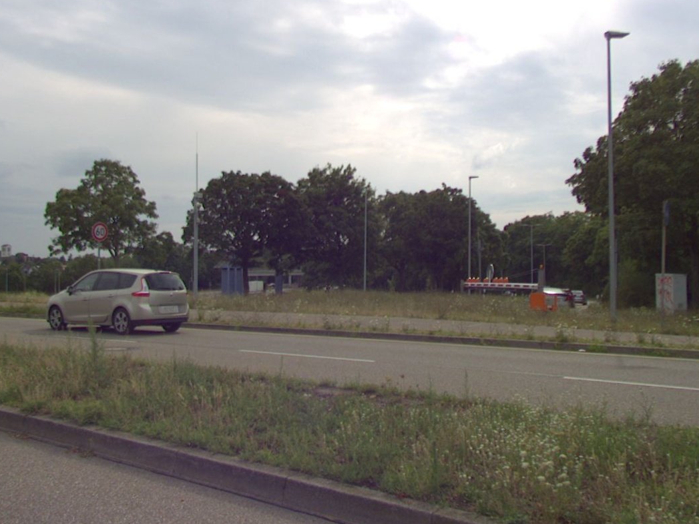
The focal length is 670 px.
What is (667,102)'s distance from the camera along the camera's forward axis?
33111 mm

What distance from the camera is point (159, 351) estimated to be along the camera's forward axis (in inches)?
441

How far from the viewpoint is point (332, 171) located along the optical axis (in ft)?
200

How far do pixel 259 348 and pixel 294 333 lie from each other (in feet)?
13.7

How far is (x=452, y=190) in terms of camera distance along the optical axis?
169 ft

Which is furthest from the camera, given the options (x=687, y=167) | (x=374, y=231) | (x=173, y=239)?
(x=374, y=231)

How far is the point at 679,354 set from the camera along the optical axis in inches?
483

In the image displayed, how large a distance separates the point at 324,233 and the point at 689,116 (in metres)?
33.3

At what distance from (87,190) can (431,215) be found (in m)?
27.2

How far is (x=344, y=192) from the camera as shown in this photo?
63.1 metres

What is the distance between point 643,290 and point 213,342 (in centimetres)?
3993

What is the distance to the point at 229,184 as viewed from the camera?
54.0 meters

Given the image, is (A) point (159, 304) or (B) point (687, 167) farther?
(B) point (687, 167)

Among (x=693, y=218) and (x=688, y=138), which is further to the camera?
(x=693, y=218)

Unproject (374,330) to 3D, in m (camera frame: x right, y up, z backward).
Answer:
(0.54, -1.54, -15.63)

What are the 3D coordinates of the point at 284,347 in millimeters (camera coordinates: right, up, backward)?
(-1229, -1547, -12377)

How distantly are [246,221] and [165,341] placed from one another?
41054 millimetres

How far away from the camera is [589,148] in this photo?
37.6 metres

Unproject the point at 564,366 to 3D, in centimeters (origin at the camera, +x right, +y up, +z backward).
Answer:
(320, -152, -1030)

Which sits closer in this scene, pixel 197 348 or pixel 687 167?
pixel 197 348

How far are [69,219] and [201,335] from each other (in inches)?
1447

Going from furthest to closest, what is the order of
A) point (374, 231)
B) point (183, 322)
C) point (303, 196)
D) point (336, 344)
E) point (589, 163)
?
point (374, 231) > point (303, 196) > point (589, 163) > point (183, 322) > point (336, 344)

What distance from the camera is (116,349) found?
37.6ft
